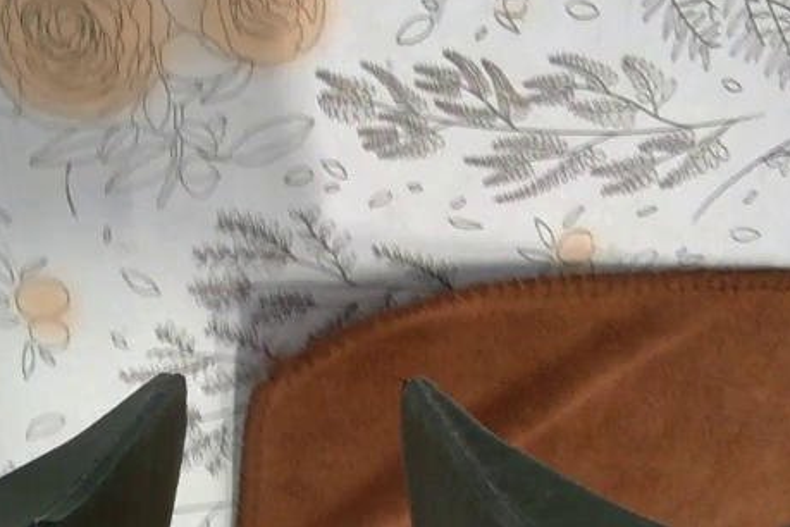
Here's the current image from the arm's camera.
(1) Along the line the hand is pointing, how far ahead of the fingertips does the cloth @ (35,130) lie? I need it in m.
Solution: about 0.051 m
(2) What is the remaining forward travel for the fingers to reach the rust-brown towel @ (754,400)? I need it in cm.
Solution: about 4.4 cm
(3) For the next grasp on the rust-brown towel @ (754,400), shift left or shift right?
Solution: right
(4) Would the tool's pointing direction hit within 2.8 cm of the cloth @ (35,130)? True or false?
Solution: false
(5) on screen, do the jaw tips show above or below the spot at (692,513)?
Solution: above
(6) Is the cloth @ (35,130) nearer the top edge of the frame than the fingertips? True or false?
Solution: true
